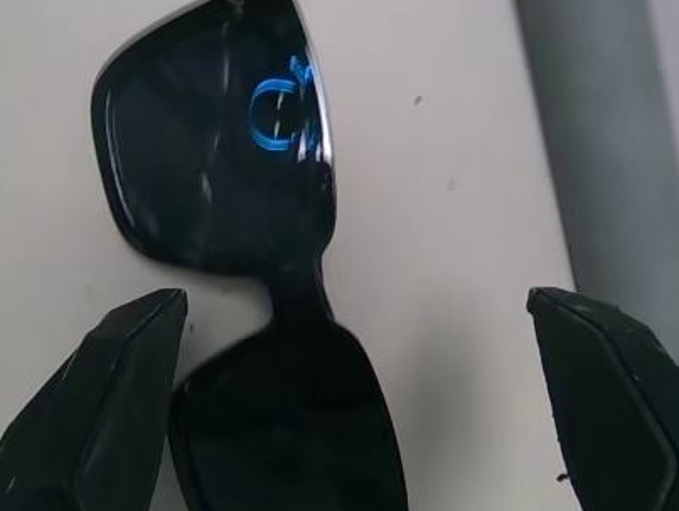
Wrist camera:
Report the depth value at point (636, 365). 96 mm
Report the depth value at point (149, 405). 102 mm
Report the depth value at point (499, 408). 198 mm
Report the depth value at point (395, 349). 183 mm
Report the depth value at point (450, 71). 186 mm
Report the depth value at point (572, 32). 181 mm
